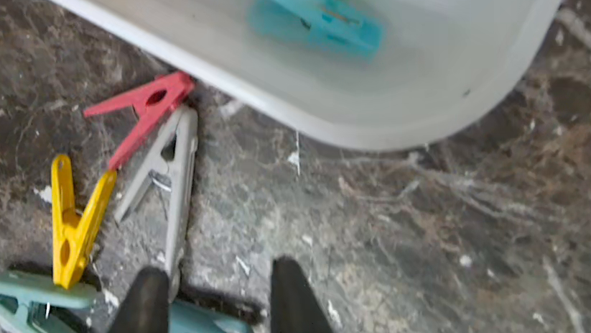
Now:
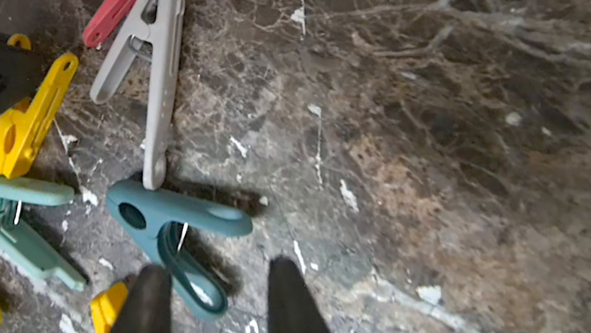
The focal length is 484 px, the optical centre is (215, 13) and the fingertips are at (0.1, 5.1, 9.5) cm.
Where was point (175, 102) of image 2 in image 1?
[188, 224]
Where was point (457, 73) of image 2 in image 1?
[422, 219]
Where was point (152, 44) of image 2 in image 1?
[170, 179]
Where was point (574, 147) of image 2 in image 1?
[511, 287]
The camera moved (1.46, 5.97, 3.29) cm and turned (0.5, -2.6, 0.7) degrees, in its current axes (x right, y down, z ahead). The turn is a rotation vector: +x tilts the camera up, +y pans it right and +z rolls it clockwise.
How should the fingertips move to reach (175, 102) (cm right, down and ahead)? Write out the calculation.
Match in image 1: (188, 224)
Lens distortion: small, but non-square pixels can throw off triangulation
Estimated depth ≈ 19.2 cm
Right of the camera ≈ -1.6 cm
Down from the camera ≈ 3.3 cm
Offset = (right, down, depth) − fingertips = (-1.6, 3.3, 19.2) − (0.1, 5.1, 9.5) = (-1.7, -1.8, 9.7) cm
Between the fingers? no
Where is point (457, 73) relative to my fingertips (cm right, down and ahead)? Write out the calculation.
Match in image 1: (422, 219)
Lens distortion: small, but non-square pixels can throw off triangulation
Estimated depth ≈ 15.7 cm
Right of the camera ≈ 7.8 cm
Down from the camera ≈ 1.8 cm
Offset = (right, down, depth) − fingertips = (7.8, 1.8, 15.7) − (0.1, 5.1, 9.5) = (7.7, -3.3, 6.2) cm
Between the fingers? no
